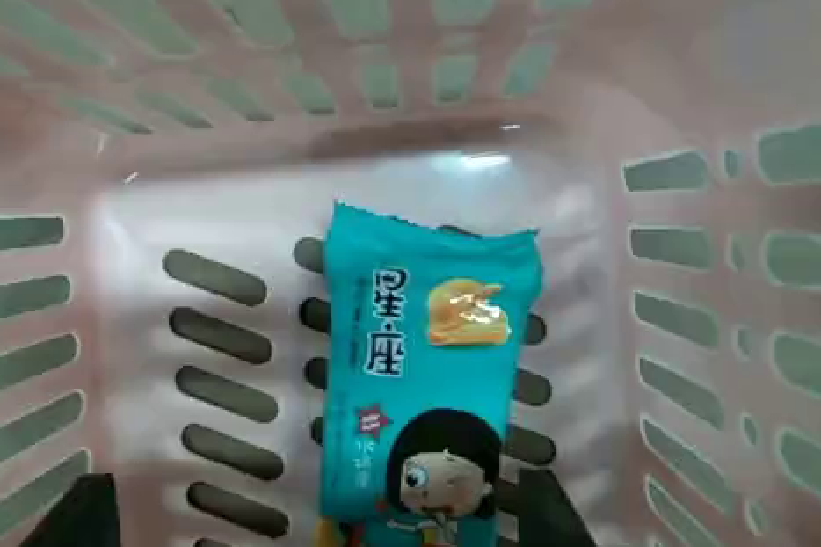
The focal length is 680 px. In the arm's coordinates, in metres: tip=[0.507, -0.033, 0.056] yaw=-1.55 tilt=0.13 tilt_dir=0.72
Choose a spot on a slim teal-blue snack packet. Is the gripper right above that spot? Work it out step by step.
Slim teal-blue snack packet: at (419, 435)
Going straight down, the gripper lands at: (332, 452)
Offset right in the picture: about 0.022 m
Offset up in the picture: about 0.006 m
Picture right, in the arm's axes = (cos(yaw), sin(yaw)) = (cos(-1.55), sin(-1.55)) = (0.021, -1.000)
Picture up, in the arm's axes = (-sin(yaw), cos(yaw)) = (1.000, 0.021)
Move = offset right * picture right + offset up * picture up = 0.022 * (0.021, -1.000) + 0.006 * (1.000, 0.021) = (0.006, -0.022) m
Goal = tip + move = (0.507, -0.033) + (0.006, -0.022) = (0.513, -0.055) m
Length of the move = sqrt(0.006^2 + (-0.022)^2) = 0.023 m
Lined up (within 0.02 m)? 0.023 >= 0.02, so no
